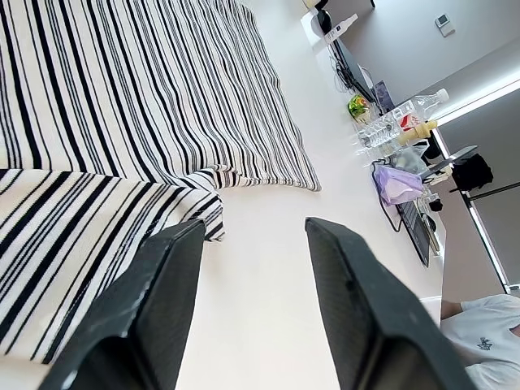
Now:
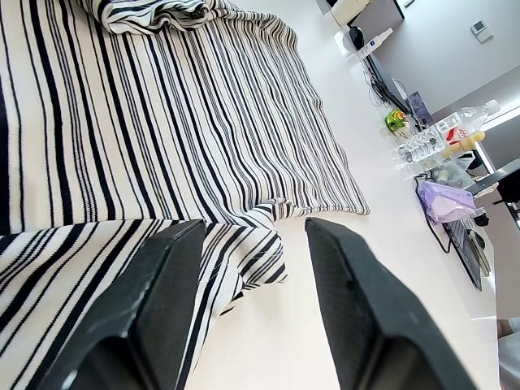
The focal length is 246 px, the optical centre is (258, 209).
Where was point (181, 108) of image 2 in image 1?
[121, 70]
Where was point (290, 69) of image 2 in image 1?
[247, 44]
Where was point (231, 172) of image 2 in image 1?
[174, 137]
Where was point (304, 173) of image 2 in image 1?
[255, 146]
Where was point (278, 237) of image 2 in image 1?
[218, 199]
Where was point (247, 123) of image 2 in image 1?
[195, 92]
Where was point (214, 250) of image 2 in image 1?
[152, 208]
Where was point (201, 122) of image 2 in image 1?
[143, 86]
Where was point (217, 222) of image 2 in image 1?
[155, 181]
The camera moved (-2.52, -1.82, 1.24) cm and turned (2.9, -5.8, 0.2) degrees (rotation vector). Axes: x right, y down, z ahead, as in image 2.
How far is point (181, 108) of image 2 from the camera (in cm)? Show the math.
Match in image 1: (121, 70)
Lens distortion: small
With the camera's turn undone = (121, 70) rotated by (-2.9, 5.8, -0.2) degrees = (155, 93)
Shift in x = 155 − 181 = -26 px
Pixels from centre = 155 − 258 = -103 px
Depth = (focal length × move right − pixels from centre × move ahead) ÷ shift = (246 × (-2.52) − (-103) × 1.24) ÷ (-26) = (-619.92 − (-127.72)) ÷ (-26) = -492.2 ÷ (-26) = 18.9 cm
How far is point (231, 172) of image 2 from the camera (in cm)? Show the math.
Match in image 1: (174, 137)
Lens distortion: small
With the camera's turn undone = (174, 137) rotated by (-2.9, 5.8, -0.2) degrees = (202, 152)
Shift in x = 202 − 231 = -29 px
Pixels from centre = 202 − 258 = -56 px
Depth = (focal length × move right − pixels from centre × move ahead) ÷ shift = (246 × (-2.52) − (-56) × 1.24) ÷ (-29) = (-619.92 − (-69.44)) ÷ (-29) = -550.48 ÷ (-29) = 19.0 cm
